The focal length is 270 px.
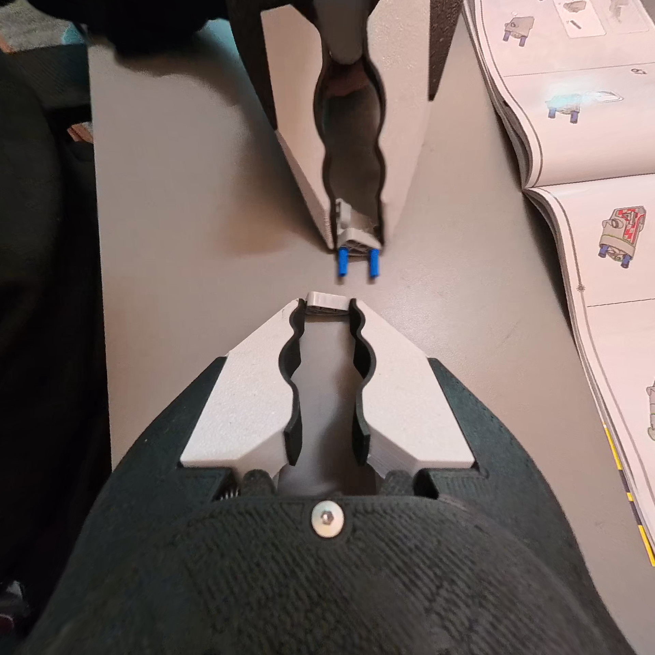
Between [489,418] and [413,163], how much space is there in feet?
0.396

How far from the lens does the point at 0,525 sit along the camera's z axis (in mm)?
151

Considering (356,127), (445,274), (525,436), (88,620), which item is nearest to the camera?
(88,620)

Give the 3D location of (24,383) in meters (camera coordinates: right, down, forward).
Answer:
(-0.169, 0.031, 0.153)

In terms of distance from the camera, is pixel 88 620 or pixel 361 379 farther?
pixel 361 379

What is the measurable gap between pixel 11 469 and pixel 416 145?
0.890 feet

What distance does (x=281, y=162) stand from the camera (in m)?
0.187

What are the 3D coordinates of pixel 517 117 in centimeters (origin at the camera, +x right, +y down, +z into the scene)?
(11.8, -13.0, 17.1)

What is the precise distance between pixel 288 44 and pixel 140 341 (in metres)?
0.163

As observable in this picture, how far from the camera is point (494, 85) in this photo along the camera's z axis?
190 mm

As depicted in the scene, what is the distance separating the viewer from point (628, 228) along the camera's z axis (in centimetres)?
14.5

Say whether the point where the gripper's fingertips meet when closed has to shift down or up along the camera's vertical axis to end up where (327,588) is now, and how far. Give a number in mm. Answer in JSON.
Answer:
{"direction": "down", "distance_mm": 54}

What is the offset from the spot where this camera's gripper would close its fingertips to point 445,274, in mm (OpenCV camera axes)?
(68, -16, 6)

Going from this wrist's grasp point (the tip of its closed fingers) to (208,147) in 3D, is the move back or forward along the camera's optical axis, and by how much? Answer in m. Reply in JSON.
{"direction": "forward", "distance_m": 0.041}

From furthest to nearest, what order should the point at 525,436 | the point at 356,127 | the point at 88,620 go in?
the point at 356,127 > the point at 525,436 > the point at 88,620

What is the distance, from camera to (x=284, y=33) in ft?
0.385

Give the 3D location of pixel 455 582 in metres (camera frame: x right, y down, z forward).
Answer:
(0.020, 0.039, 0.043)

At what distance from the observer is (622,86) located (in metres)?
0.177

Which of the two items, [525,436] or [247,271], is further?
[247,271]

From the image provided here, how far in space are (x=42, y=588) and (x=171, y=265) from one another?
0.710 ft

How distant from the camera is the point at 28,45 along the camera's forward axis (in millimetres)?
1192

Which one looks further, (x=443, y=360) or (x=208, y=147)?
(x=208, y=147)

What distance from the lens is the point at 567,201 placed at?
0.152 meters

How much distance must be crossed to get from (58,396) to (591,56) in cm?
42.0

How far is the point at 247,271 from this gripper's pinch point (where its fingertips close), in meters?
0.053

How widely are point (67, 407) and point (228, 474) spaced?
0.177 metres

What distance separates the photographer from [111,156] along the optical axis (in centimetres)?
19.5
